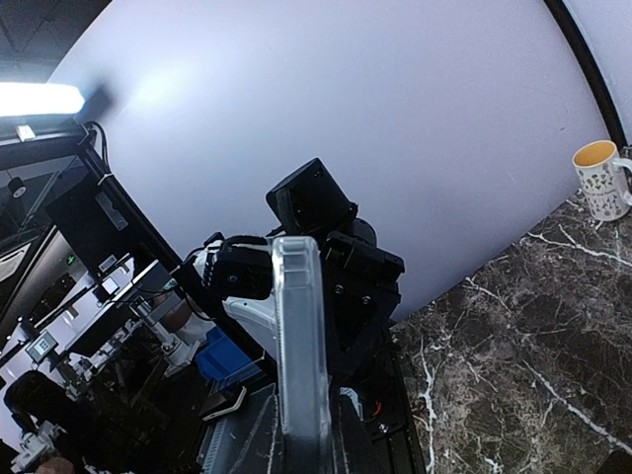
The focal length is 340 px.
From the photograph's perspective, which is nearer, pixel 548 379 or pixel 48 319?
pixel 548 379

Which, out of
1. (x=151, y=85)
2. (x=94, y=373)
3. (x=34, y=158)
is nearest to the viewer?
(x=34, y=158)

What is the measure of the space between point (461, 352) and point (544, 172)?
17.32 inches

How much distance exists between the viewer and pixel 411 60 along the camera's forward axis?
0.56 m

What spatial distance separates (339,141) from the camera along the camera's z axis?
610mm

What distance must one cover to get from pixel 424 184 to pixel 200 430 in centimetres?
80.8

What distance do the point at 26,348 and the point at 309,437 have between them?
11.647 ft

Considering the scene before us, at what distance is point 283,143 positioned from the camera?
0.61 m

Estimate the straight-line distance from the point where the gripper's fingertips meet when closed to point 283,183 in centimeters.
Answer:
24.5

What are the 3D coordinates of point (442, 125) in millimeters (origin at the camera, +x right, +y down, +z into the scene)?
(262, -215, 590)

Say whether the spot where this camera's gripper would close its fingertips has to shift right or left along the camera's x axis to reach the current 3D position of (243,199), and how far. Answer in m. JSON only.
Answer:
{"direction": "left", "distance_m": 0.124}

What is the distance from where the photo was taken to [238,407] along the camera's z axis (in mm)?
731

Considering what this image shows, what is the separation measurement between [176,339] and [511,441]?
120.4 cm

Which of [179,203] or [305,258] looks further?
[179,203]

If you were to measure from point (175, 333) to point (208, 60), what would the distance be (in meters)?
1.01

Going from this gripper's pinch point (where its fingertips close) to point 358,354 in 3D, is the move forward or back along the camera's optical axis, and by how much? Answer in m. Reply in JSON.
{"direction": "forward", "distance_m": 0.106}

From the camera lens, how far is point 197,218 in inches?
26.24

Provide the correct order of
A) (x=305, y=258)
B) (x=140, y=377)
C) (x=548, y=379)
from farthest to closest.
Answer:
1. (x=140, y=377)
2. (x=548, y=379)
3. (x=305, y=258)

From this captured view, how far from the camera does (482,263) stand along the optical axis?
26.36 inches

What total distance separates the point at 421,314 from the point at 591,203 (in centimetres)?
39.1

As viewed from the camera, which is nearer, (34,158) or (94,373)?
(34,158)

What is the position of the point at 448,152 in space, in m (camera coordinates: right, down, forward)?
(0.277, -0.166, 0.605)

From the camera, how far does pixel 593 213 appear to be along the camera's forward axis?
0.45m

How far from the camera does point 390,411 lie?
46.5 cm

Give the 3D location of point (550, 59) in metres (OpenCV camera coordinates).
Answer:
(0.526, -0.384, 0.527)

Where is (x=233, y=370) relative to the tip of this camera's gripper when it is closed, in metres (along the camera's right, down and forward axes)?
(-0.213, 0.335, 0.827)

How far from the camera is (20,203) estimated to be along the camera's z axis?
9.696 ft
